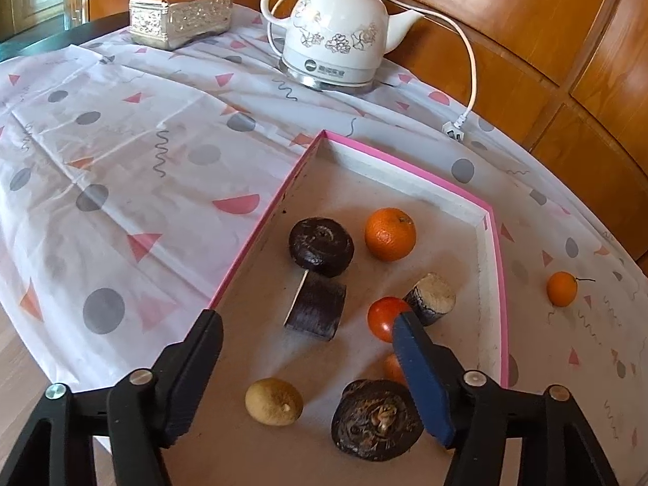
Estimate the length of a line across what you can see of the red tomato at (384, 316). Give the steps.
Real size ≈ 2.7 cm
Opposite edges: (374, 335), (396, 297)
Size in pixels = √((396 − 374)² + (335 − 297)²) = 44 px
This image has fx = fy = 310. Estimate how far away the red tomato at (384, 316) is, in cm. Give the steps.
Distance from the camera = focal length × real size ÷ size in pixels = 310 × 2.7 ÷ 44 = 19.0 cm
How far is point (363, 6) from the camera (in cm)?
33.7
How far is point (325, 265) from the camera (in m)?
0.201
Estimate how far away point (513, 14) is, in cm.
32.2
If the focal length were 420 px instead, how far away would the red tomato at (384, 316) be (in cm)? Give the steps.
Distance from the camera = focal length × real size ÷ size in pixels = 420 × 2.7 ÷ 44 = 25.8 cm
